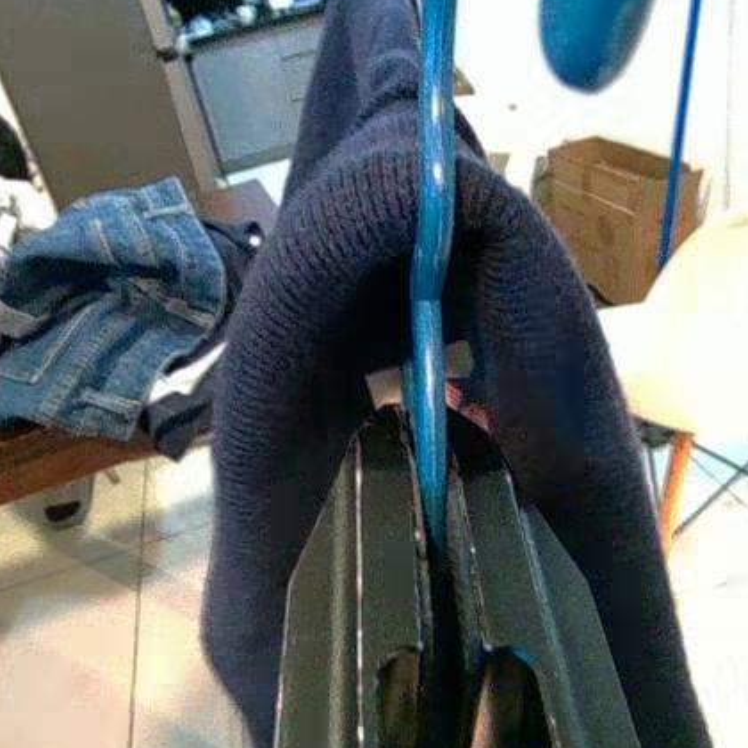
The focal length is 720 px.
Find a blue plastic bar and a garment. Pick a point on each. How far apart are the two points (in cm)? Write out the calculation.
Blue plastic bar: at (433, 444), depth ≈ 8.4 cm
Garment: at (109, 296), depth ≈ 72.2 cm
Difference across the image ≈ 26.0 cm
Depth difference = 72.2 − 8.4 = 63.8 cm
Distance = √(difference across the image² + depth difference²) = √(26.0² + 63.8²) = 68.9 cm
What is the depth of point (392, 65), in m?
0.125
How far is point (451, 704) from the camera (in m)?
0.071
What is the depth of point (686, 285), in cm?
76.8
